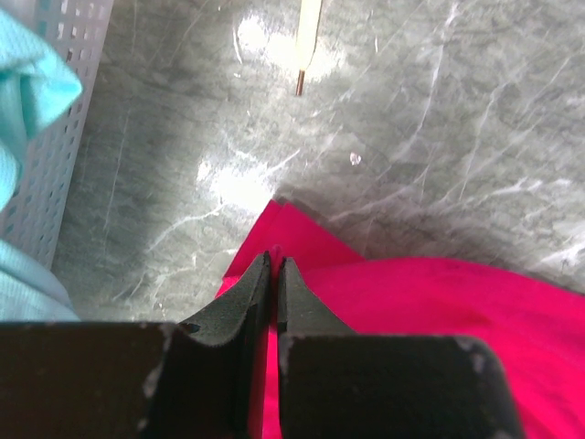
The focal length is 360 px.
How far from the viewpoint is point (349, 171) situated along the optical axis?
0.715 feet

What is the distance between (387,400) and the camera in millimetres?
30

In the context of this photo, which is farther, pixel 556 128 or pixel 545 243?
pixel 545 243

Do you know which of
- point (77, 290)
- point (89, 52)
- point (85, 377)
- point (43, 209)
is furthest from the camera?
point (77, 290)

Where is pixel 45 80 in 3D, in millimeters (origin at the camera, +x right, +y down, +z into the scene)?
(-79, -45, 113)

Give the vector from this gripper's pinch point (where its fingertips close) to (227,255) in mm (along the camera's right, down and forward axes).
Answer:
(-39, 6, 100)

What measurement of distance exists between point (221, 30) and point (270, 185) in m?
0.092

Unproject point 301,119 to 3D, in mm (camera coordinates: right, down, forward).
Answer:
(6, -60, 211)

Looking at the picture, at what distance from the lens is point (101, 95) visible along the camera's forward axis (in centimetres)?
22.2

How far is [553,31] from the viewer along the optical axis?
0.180m

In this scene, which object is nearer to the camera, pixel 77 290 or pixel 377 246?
pixel 377 246

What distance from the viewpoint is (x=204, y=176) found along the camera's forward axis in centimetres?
23.1

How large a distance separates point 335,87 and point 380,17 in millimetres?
41

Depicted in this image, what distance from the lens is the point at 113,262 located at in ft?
0.865

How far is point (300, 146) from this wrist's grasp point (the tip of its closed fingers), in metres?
0.093

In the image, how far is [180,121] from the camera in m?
0.221

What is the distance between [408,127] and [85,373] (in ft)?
0.672

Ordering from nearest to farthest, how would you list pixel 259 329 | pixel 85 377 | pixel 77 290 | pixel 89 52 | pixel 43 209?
pixel 85 377 < pixel 259 329 < pixel 89 52 < pixel 43 209 < pixel 77 290

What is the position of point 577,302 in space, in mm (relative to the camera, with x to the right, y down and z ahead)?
(182, 51, 226)

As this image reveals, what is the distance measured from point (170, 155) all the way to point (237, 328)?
7.08 inches

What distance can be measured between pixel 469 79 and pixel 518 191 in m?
0.072

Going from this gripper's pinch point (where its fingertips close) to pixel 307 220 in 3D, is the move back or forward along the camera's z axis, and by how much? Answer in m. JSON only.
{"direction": "forward", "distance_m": 0.081}

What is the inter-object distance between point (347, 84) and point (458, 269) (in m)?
0.132

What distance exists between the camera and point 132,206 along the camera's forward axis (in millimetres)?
246

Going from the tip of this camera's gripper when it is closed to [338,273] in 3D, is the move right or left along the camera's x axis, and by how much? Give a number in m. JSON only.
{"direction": "right", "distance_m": 0.036}

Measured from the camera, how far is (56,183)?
0.213 metres

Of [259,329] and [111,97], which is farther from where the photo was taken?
[111,97]
